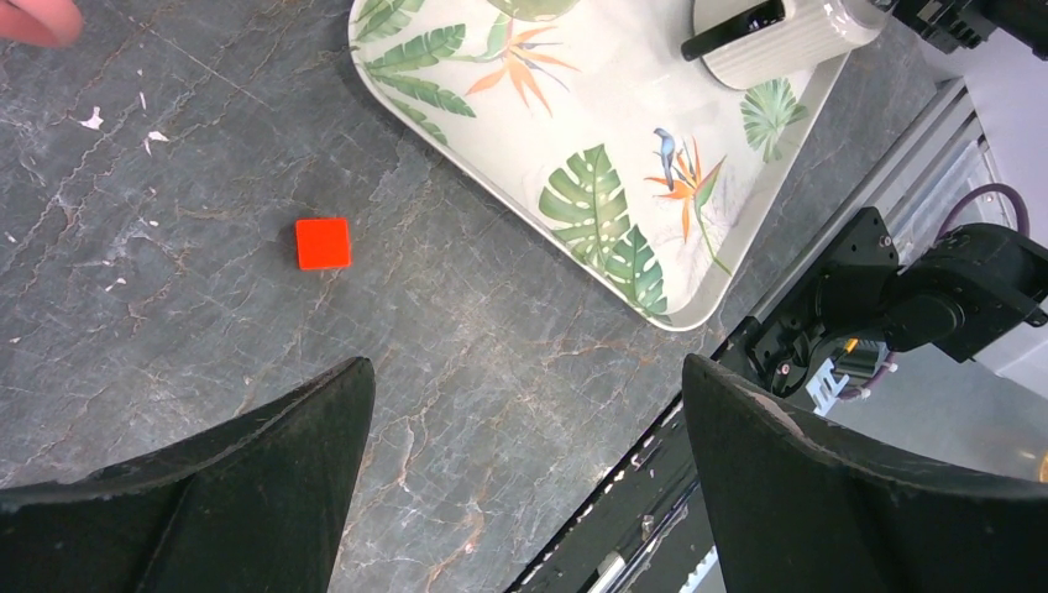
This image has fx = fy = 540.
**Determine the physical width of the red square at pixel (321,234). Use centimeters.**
2.5

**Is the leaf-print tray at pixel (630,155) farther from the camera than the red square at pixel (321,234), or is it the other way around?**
leaf-print tray

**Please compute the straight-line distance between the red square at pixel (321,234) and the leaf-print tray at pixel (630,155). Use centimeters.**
21.3

